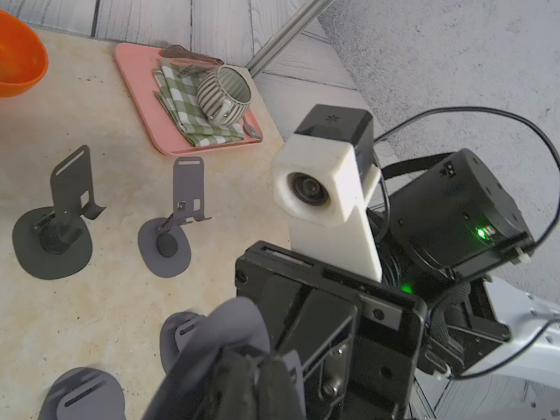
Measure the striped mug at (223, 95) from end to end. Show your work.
Real span ≈ 10.0 cm
Edges: (208, 72), (239, 119)
Span in pixels = √((239 - 208)² + (119 - 72)²) = 56 px
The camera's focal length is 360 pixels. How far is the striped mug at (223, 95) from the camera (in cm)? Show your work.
Distance from the camera = focal length × real span / span in pixels = 360 × 10.0 / 56 = 64.3 cm
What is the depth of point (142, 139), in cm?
58.5
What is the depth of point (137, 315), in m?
0.447
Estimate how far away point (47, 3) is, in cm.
53.9
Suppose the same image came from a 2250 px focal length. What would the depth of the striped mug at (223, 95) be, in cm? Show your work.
Distance from the camera = focal length × real span / span in pixels = 2250 × 10.0 / 56 = 401.8 cm
